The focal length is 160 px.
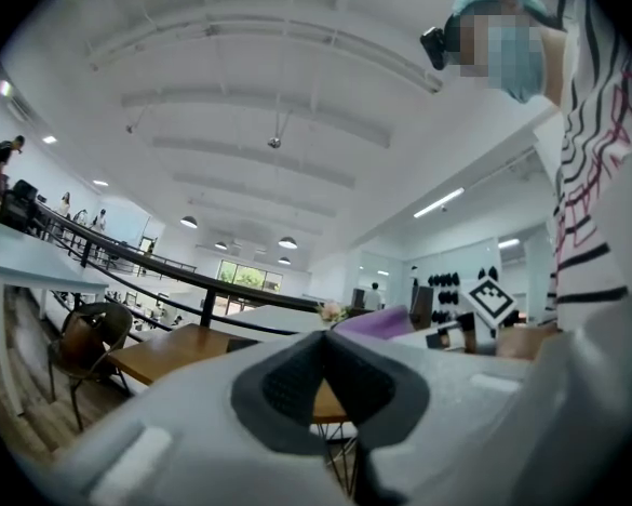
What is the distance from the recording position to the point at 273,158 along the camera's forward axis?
3676mm

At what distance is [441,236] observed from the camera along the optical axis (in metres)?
3.627

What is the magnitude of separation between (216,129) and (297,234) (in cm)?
422.5

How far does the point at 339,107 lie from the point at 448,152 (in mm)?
1964

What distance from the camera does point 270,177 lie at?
13.885 feet

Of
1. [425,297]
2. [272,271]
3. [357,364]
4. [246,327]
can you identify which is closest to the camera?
[357,364]

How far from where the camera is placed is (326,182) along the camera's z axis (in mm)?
4096

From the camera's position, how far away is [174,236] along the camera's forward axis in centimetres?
465.0

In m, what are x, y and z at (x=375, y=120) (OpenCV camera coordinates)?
(1.079, -2.396, 2.381)

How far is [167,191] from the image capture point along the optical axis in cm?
418.0

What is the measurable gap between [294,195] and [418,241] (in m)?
3.963

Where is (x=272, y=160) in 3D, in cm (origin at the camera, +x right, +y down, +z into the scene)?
(-108.4, -233.5, 371.7)

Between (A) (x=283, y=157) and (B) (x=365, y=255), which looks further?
(B) (x=365, y=255)

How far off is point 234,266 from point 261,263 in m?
1.053

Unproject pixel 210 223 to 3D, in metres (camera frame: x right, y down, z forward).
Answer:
(-4.224, -1.190, 5.785)

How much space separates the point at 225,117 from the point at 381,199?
365.2cm

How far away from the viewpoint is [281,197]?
4826 millimetres

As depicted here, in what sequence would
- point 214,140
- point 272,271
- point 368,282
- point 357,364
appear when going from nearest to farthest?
point 357,364, point 214,140, point 368,282, point 272,271

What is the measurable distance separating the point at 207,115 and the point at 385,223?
4279 millimetres

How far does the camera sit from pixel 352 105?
2198 millimetres

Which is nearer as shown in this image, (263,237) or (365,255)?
(365,255)

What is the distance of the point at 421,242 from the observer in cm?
424.8

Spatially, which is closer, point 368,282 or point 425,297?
point 425,297
